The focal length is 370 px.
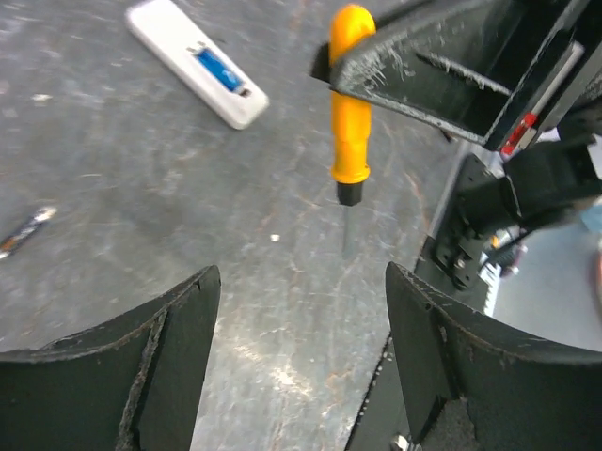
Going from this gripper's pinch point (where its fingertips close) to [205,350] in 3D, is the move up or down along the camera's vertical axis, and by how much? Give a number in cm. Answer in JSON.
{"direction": "down", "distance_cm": 2.4}

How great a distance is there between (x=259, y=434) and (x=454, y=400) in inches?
9.25

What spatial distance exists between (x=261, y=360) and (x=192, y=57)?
25.9cm

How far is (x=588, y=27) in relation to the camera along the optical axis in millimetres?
145

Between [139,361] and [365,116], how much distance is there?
123 mm

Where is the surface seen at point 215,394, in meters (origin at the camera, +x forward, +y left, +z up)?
(0.265, 0.066, -0.121)

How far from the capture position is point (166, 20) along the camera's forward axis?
31.3 cm

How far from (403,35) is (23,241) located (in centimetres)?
24.7

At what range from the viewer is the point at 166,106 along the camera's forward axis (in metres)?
0.31

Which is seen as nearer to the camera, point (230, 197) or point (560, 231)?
point (230, 197)

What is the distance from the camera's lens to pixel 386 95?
0.15 meters

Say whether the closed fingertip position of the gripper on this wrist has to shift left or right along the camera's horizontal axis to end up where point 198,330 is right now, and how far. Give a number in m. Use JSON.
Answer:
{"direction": "left", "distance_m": 0.033}

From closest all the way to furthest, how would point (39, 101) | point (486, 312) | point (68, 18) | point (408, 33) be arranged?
point (408, 33)
point (39, 101)
point (68, 18)
point (486, 312)

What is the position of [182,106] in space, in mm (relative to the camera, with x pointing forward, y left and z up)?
(317, 108, 104)

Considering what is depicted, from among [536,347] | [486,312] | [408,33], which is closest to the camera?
[536,347]

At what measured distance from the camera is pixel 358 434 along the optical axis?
1.026 ft

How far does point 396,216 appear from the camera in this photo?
1.367 ft

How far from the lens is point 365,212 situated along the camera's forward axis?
39.4 centimetres

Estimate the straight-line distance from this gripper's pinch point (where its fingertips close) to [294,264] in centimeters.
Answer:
18.2

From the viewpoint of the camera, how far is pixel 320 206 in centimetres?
36.5

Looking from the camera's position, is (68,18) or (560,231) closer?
(68,18)

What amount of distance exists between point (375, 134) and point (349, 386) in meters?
0.28

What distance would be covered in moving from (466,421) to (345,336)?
269 millimetres

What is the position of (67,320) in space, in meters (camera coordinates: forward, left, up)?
(0.232, 0.152, -0.060)

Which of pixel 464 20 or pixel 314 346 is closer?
pixel 464 20

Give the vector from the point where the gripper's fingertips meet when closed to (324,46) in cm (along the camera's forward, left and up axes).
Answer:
(0.2, -0.9, 9.4)

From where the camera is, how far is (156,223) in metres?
0.28
